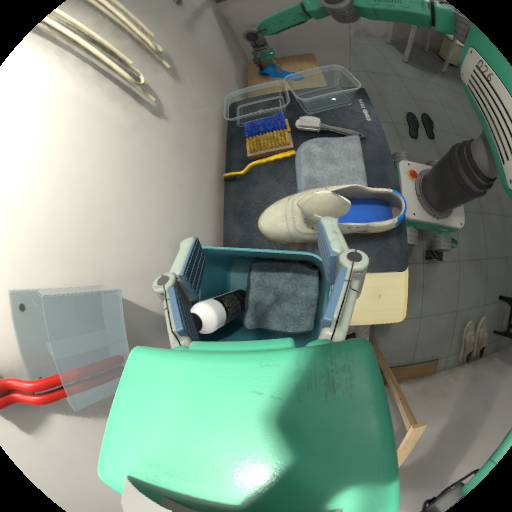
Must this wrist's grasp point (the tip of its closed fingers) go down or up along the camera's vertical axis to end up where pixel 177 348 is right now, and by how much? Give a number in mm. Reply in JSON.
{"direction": "down", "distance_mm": 40}

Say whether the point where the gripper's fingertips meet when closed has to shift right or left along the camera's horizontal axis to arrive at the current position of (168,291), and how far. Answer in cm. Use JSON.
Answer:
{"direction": "left", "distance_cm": 4.6}

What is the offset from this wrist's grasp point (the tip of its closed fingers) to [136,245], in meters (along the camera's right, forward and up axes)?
(-0.155, 0.088, 0.007)

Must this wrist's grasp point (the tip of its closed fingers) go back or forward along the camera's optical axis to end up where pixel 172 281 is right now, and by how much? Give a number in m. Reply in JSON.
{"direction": "back", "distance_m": 0.033}

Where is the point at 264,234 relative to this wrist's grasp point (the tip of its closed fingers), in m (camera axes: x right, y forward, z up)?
(0.015, 0.239, 0.035)

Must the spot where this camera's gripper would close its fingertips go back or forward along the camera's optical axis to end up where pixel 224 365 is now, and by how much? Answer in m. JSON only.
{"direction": "back", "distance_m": 0.086}

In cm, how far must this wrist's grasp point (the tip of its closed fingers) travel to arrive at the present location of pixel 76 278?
18.4

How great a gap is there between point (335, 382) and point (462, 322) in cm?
146.9

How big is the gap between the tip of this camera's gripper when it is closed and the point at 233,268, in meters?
0.29

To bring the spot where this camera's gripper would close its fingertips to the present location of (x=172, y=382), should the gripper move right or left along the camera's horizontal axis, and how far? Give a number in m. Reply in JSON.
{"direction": "left", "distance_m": 0.022}

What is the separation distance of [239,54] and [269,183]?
801mm

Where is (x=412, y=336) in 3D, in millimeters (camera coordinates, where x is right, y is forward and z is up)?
(895, 772, -460)

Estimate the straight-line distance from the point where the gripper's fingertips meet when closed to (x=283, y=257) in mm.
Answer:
203

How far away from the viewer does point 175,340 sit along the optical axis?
2.78 inches

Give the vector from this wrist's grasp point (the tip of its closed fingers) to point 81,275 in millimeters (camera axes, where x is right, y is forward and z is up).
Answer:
(-179, 11, -26)

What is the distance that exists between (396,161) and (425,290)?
715mm

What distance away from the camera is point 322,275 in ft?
1.05

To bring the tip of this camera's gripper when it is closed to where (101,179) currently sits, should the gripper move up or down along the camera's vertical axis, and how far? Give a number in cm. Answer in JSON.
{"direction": "up", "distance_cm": 8.1}

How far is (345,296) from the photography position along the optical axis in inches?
2.66

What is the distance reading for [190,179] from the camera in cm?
32.4
